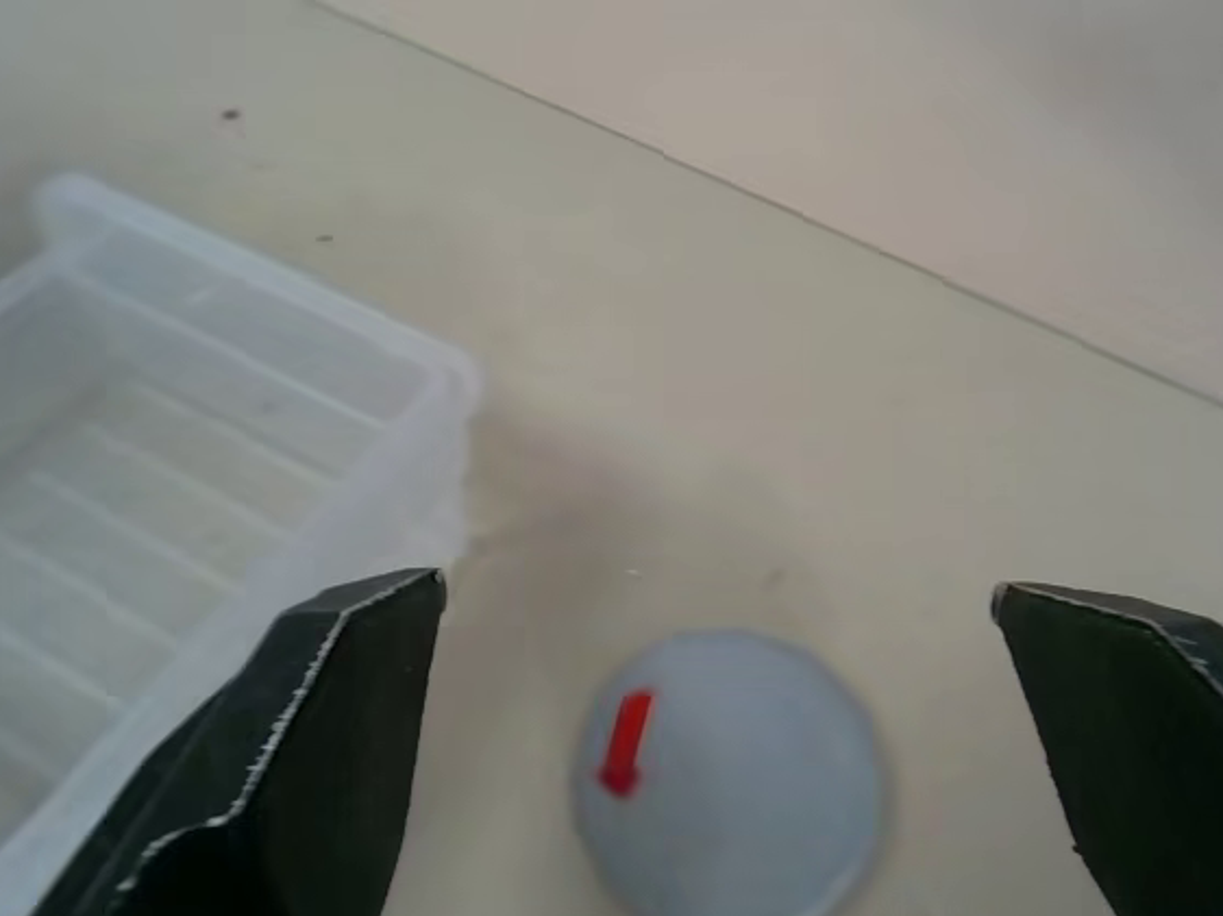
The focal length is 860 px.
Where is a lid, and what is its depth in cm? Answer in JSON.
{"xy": [730, 784], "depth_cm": 25.9}
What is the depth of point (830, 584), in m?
0.302
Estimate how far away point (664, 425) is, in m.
0.341
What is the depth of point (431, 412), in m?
0.249
